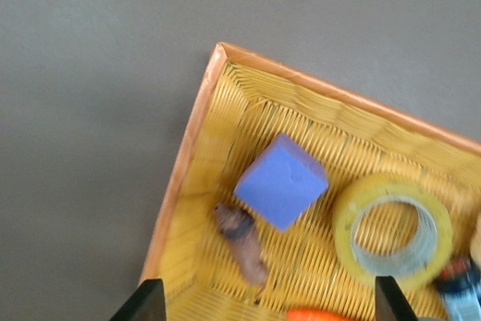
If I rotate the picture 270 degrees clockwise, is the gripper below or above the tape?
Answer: below
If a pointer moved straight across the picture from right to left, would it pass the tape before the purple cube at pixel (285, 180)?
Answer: yes
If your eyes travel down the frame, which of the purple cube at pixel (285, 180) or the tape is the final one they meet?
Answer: the tape
